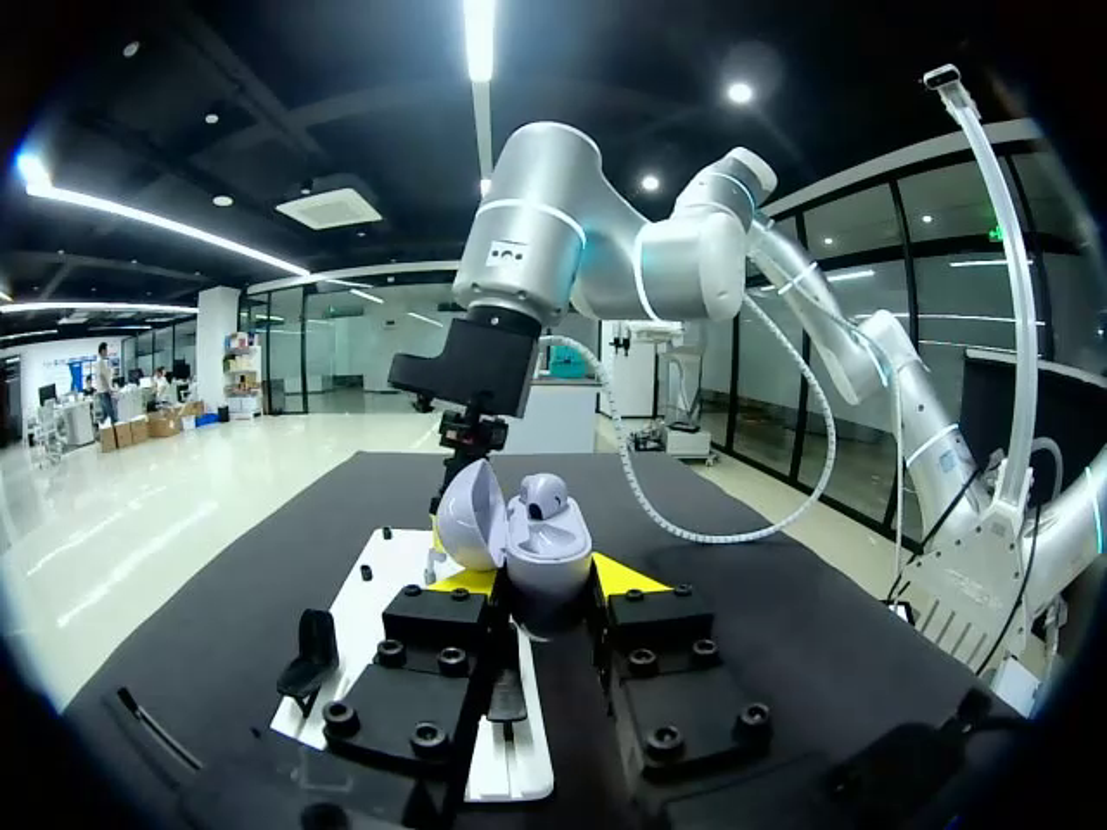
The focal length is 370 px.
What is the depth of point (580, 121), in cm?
204.0
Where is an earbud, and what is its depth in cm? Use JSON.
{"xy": [543, 491], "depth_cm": 12.1}
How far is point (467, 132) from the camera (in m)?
2.148
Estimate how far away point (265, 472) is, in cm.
221.0
